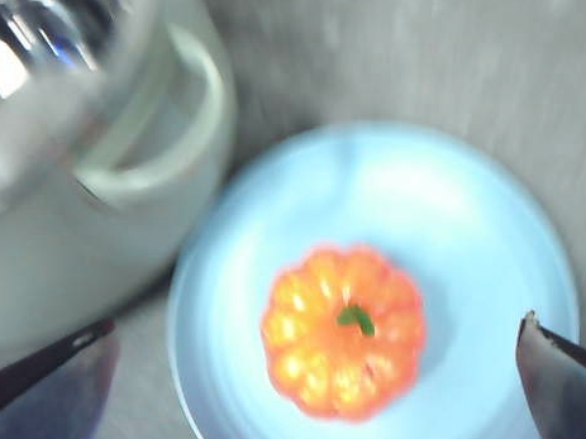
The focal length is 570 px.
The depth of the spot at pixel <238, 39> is 15.0 inches.
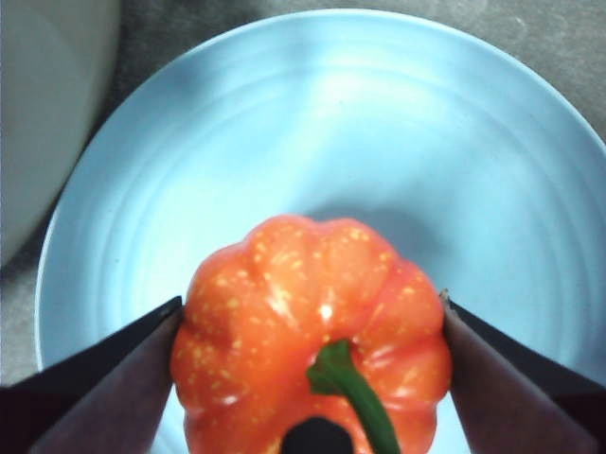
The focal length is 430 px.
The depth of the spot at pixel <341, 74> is 6.2 inches.
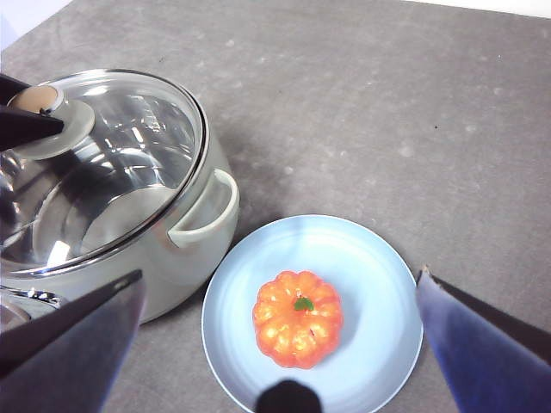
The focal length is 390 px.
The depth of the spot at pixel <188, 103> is 14.6 inches.
